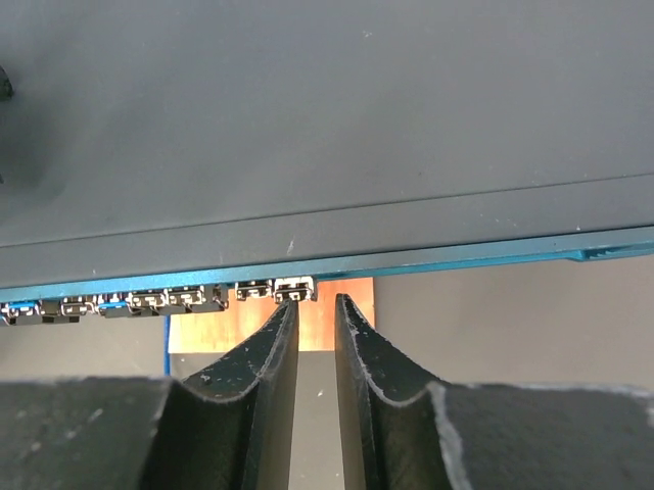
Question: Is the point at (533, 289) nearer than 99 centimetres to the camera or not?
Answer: yes

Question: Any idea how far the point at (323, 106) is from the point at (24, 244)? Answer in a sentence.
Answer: The direct distance between the point at (323, 106) and the point at (24, 244) works out to 12.4 centimetres.

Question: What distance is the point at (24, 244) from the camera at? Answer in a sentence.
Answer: Seen from the camera, the point at (24, 244) lies at a depth of 15.0 centimetres.

